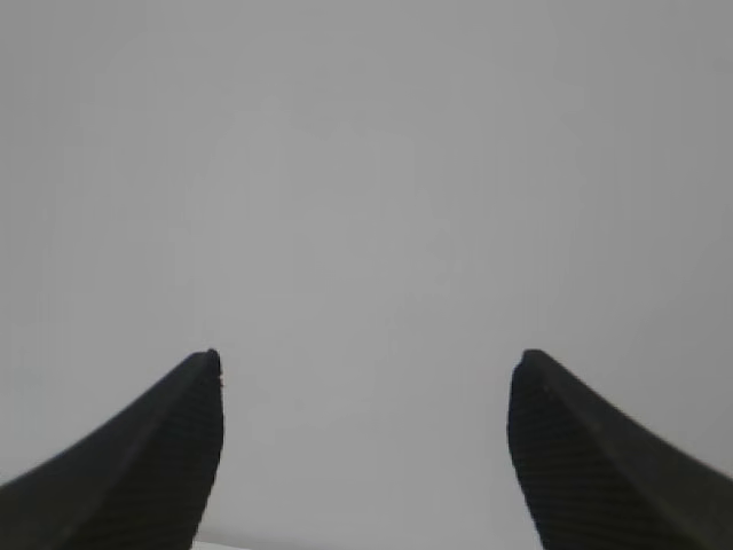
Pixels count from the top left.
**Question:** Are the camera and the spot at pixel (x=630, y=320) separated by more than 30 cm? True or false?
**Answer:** true

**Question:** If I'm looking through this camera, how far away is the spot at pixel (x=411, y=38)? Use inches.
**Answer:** Close to 22.6 in.

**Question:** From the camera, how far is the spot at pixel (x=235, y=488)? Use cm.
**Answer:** It's about 69.8 cm away.

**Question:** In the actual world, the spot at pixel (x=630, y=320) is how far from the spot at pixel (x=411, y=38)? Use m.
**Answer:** Straight line: 0.370 m.

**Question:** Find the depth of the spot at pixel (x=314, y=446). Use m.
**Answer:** Roughly 0.676 m from the viewpoint.

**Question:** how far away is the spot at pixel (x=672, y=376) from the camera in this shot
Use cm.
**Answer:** Looks like 59.6 cm.

